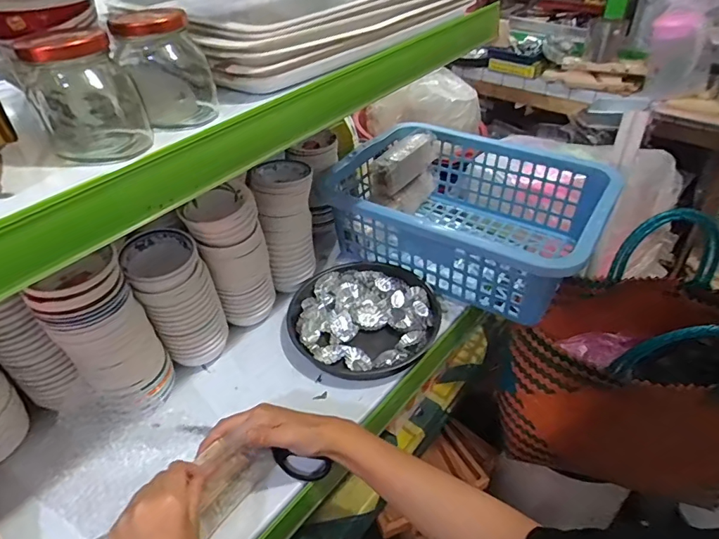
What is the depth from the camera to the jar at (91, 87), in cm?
35.3
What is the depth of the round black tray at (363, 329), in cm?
69.5
